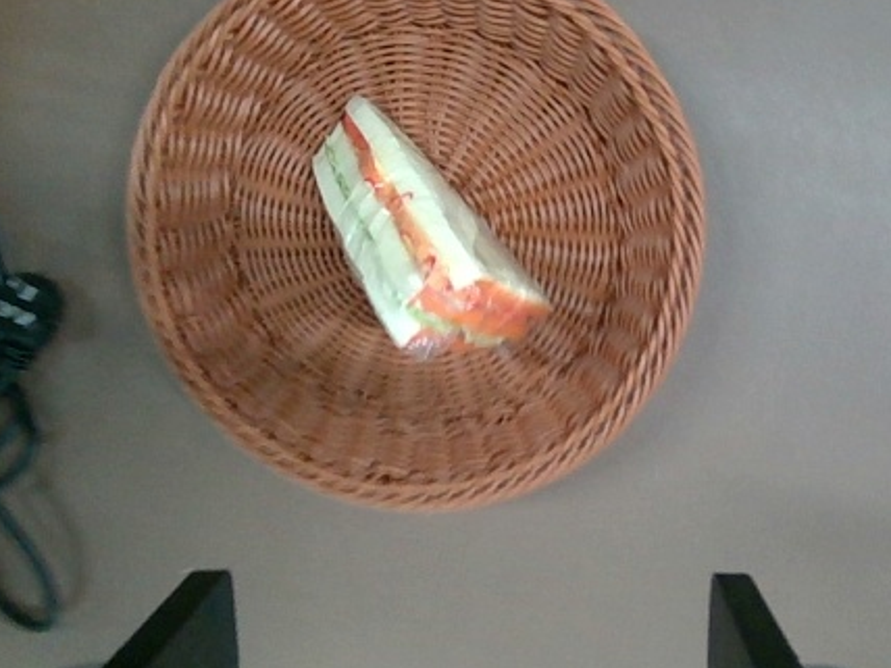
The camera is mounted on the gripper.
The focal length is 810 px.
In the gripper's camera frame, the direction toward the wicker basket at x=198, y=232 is up.
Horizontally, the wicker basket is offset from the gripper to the left.
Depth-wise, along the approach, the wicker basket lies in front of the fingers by 28.7 centimetres.
